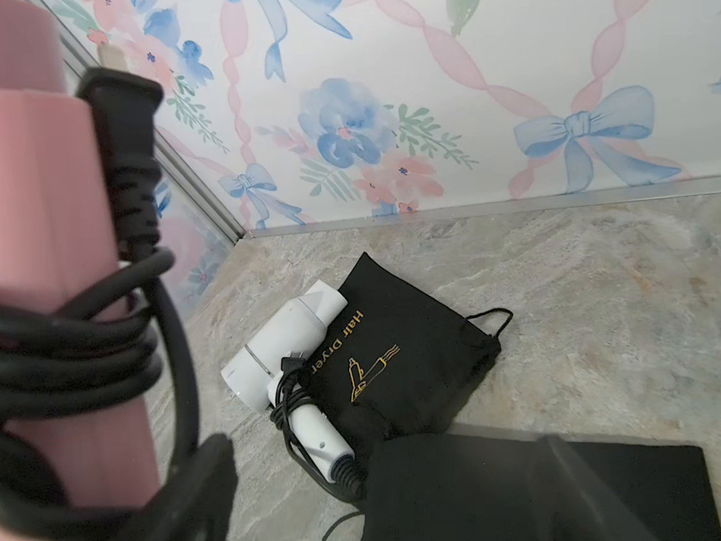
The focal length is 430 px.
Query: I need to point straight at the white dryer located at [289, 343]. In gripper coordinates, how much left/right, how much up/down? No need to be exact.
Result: 12 cm to the left; 27 cm down
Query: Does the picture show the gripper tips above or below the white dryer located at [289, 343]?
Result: below
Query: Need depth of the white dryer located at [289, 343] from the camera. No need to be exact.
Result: 52 cm
